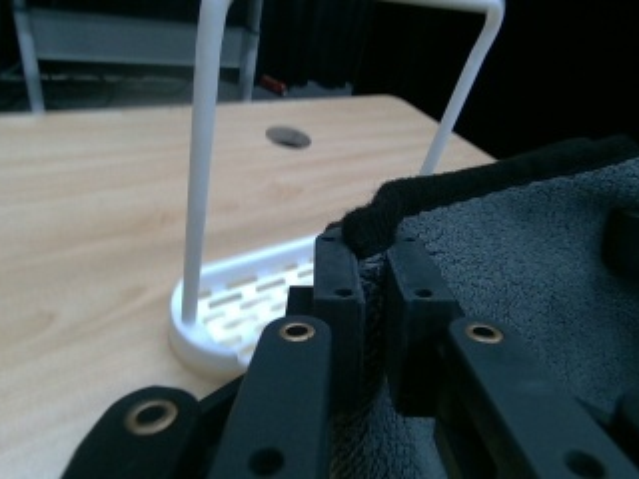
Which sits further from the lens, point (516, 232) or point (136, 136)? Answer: Point (136, 136) is the more distant one.
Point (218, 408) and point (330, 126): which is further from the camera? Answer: Point (330, 126).
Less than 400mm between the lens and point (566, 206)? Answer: Yes.
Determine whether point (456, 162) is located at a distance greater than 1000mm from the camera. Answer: No.
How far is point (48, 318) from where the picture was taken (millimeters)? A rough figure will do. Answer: It's about 235mm away.
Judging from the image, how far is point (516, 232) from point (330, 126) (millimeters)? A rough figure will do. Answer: They're about 401mm apart.
